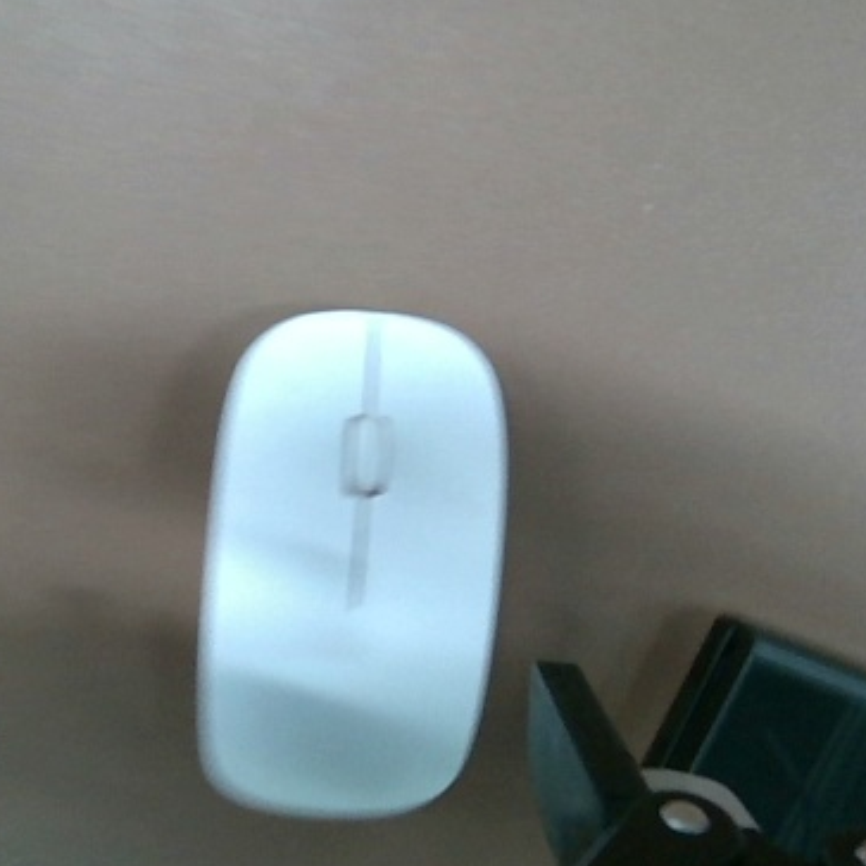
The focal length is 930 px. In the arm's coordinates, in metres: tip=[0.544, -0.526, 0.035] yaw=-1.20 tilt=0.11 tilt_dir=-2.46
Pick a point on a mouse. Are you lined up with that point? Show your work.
Mouse: at (353, 557)
Going straight down, the gripper lands at: (264, 620)
Offset right in the image ≈ 0.018 m
Offset up in the image ≈ 0.013 m
Image right, in the arm's axes = (cos(yaw), sin(yaw)) = (cos(-1.20), sin(-1.20)) = (0.362, -0.932)
Image up, in the arm's axes = (-sin(yaw), cos(yaw)) = (0.932, 0.362)
Move = offset right × image right + offset up × image up = 0.018 × (0.362, -0.932) + 0.013 × (0.932, 0.362) = (0.019, -0.012) m
Target = tip + move = (0.544, -0.526) + (0.019, -0.012) = (0.563, -0.538) m
Distance to move = √(0.019² + (-0.012)²) = 0.022 m
Lined up (within 0.02 m)? 0.022 ≥ 0.02, so no
